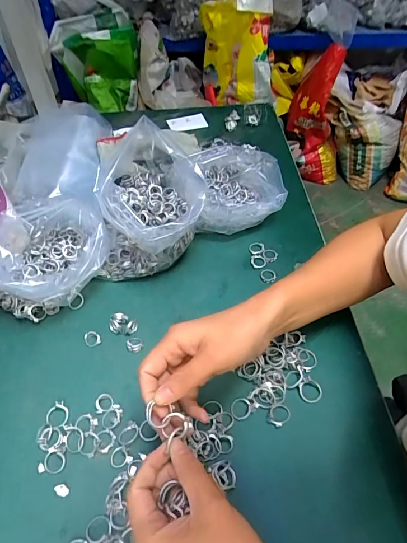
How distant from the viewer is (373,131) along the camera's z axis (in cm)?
167.0

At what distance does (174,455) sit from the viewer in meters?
0.259

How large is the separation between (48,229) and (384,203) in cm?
169.6

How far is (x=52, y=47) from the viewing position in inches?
54.48

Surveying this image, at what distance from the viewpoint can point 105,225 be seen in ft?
1.434

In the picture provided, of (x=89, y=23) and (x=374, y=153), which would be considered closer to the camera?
(x=89, y=23)

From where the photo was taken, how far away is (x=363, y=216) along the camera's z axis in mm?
1682

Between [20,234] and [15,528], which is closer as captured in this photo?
[15,528]

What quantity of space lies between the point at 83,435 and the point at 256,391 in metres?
0.178

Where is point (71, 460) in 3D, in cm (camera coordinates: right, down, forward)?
(-12.4, 17.9, 34.3)

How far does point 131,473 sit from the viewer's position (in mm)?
332

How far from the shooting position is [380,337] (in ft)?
3.883

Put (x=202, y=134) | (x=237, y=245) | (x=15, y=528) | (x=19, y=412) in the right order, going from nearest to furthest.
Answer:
(x=15, y=528)
(x=19, y=412)
(x=237, y=245)
(x=202, y=134)

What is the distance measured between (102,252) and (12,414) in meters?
0.196

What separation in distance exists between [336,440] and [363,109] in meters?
1.670

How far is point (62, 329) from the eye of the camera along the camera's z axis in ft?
1.432

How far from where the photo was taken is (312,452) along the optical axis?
0.338m

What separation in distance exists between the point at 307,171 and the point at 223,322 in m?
1.653

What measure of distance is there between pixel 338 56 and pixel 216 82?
0.508 meters

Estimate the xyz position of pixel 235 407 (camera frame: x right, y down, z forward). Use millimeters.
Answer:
(33, 140, 374)

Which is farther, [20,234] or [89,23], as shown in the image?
[89,23]

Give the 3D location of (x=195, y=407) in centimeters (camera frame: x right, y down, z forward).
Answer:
(-0.7, 11.4, 30.5)

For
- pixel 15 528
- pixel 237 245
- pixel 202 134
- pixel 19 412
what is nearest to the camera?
pixel 15 528
